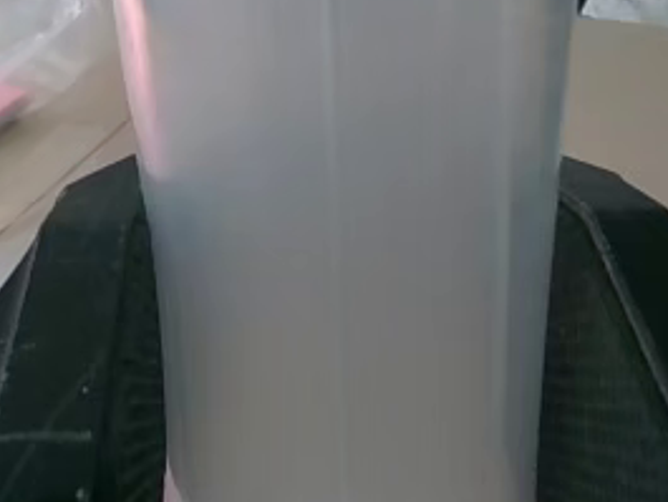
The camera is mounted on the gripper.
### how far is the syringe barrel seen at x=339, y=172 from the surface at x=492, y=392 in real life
Around 2.2 cm.

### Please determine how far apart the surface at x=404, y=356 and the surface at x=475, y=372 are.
About 0.6 cm apart.

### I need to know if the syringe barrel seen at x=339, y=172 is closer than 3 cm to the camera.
No.

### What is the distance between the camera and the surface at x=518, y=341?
8.0 cm or so.

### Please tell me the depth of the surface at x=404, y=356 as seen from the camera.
About 7.8 cm from the camera.

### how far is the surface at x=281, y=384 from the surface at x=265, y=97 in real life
Roughly 2.3 cm.

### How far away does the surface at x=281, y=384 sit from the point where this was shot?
I'd say 7.9 cm.

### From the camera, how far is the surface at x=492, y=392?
I'd say 8.1 cm.

